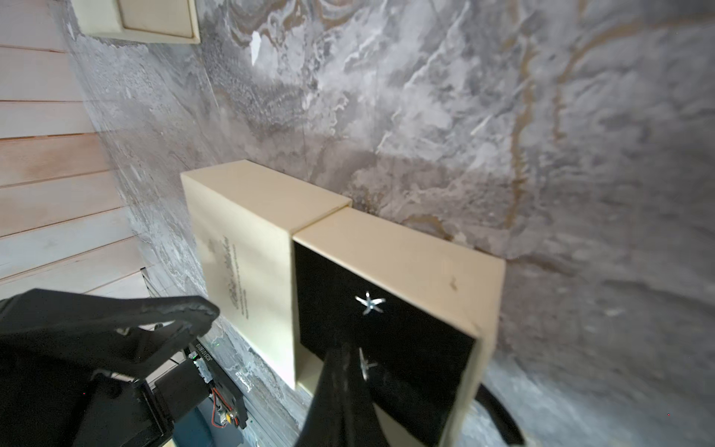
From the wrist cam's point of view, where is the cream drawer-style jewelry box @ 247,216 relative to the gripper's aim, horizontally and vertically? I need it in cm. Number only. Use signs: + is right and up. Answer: (-3.6, +4.8)
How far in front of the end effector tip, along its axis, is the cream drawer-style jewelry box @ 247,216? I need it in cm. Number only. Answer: 2.1
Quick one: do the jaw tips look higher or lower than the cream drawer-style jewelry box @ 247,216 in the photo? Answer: lower
